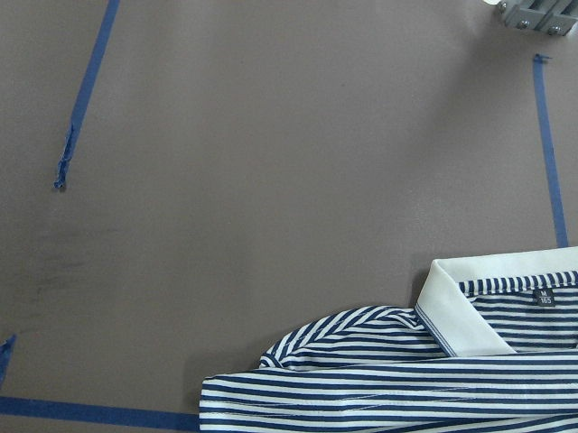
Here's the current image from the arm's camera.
- the spot at pixel 295,242 distance from viewpoint: 0.314 metres.
- the spot at pixel 119,412 distance to camera: 0.263 metres.
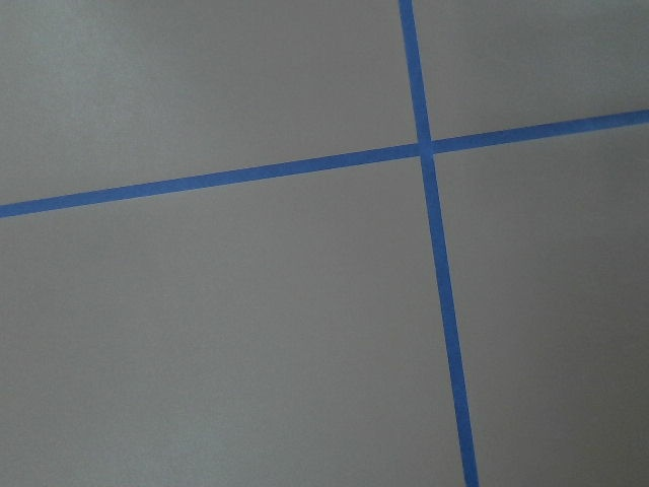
- the spot at pixel 93,357 distance from viewpoint: 0.373 metres.
- the spot at pixel 249,299 distance to camera: 0.363 metres.
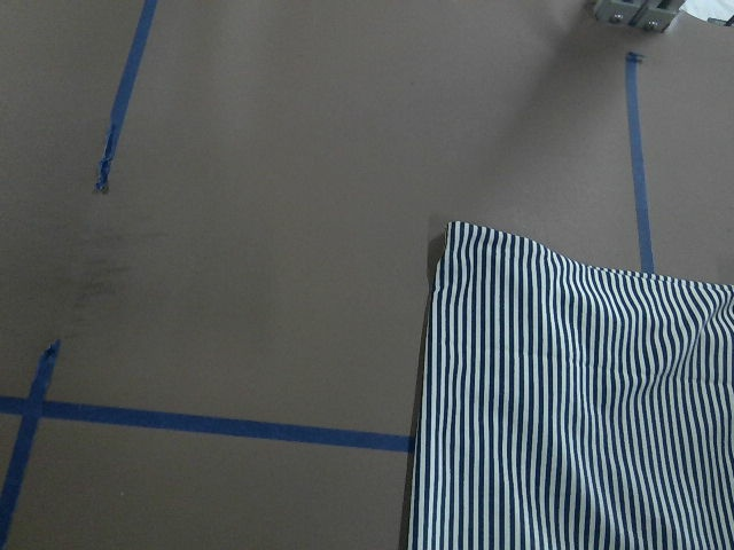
- the spot at pixel 99,526 distance from viewpoint: 0.298 metres.
- the spot at pixel 357,426 distance to camera: 0.333 metres.
